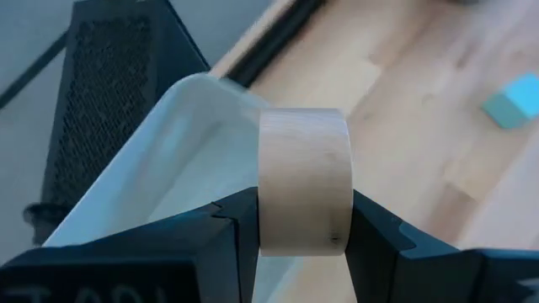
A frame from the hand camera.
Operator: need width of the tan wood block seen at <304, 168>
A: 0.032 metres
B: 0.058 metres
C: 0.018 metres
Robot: A
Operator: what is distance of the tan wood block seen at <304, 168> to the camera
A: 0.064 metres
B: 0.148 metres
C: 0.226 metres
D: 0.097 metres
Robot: D
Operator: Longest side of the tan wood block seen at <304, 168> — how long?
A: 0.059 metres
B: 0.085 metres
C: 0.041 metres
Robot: A
